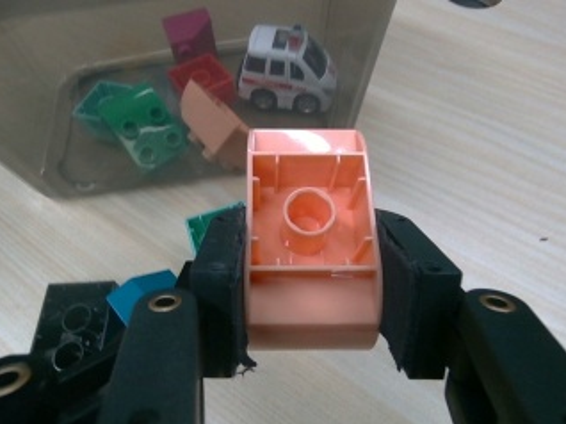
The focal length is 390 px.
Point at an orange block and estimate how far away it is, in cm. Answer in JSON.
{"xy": [312, 248], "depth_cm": 9.8}
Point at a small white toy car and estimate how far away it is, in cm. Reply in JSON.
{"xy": [289, 70], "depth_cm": 16.9}
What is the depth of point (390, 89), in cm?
26.8
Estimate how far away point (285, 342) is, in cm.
9.1
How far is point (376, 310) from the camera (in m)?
0.087
